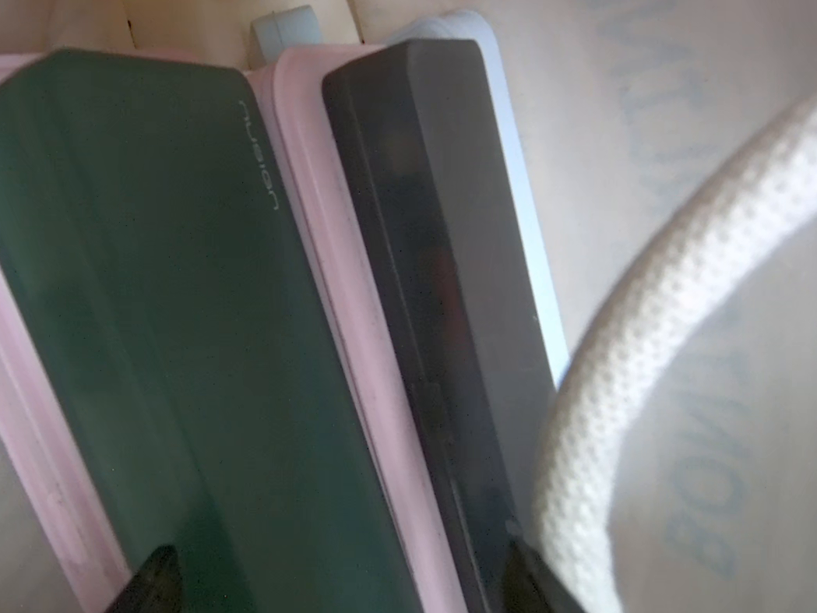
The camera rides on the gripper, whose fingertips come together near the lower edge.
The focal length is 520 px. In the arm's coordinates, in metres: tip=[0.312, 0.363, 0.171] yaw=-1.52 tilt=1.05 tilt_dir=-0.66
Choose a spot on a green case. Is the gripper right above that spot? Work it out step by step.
Green case: at (112, 155)
Spot straight below the gripper: (254, 558)
Gap right in the image ≈ -0.039 m
Gap up in the image ≈ 0.070 m
Image right, in the arm's axes = (cos(yaw), sin(yaw)) = (cos(-1.52), sin(-1.52)) = (0.051, -0.999)
Image up, in the arm's axes = (-sin(yaw), cos(yaw)) = (0.999, 0.051)
Move = gap right × image right + gap up × image up = -0.039 × (0.051, -0.999) + 0.070 × (0.999, 0.051) = (0.068, 0.043) m
New position = tip + move = (0.312, 0.363) + (0.068, 0.043) = (0.380, 0.406) m
Distance to move = √(0.068² + 0.043²) = 0.080 m
Lined up (within 0.02 m)? 0.080 ≥ 0.02, so no
